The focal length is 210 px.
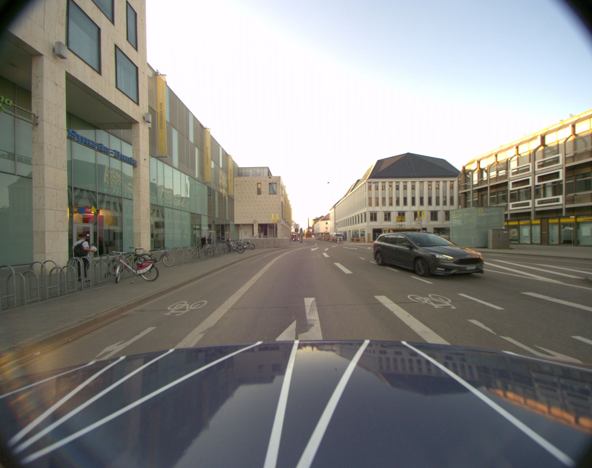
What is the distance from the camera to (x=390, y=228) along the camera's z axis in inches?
1447

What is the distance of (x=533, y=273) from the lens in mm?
7566

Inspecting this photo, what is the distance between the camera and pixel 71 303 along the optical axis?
17.9 ft

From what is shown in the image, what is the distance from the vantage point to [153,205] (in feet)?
64.4

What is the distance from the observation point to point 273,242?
26.3 meters

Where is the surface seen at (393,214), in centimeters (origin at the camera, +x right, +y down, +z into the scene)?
(2008, -465, 4346)

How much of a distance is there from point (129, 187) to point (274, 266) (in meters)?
14.8

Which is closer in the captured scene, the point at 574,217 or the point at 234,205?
the point at 574,217

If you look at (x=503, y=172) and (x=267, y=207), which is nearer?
(x=503, y=172)

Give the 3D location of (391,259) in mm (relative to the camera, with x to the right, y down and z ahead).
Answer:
(3798, 939, 8338)

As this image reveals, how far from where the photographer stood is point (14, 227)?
10.1 metres

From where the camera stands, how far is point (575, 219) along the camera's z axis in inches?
815

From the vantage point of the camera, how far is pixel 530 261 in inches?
447

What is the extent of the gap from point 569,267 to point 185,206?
100ft

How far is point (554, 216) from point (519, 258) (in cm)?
1672

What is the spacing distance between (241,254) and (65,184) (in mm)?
11185

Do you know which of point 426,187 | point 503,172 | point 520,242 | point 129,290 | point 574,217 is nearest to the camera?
point 129,290

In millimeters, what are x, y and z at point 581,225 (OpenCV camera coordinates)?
(28066, -1046, 20499)

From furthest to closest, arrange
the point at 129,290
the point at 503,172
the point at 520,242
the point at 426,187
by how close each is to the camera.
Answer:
1. the point at 426,187
2. the point at 503,172
3. the point at 520,242
4. the point at 129,290

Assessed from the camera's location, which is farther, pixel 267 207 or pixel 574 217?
pixel 267 207

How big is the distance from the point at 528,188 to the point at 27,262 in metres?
45.5

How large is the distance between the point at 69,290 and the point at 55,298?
2096 millimetres

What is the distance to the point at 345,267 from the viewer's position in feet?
32.7
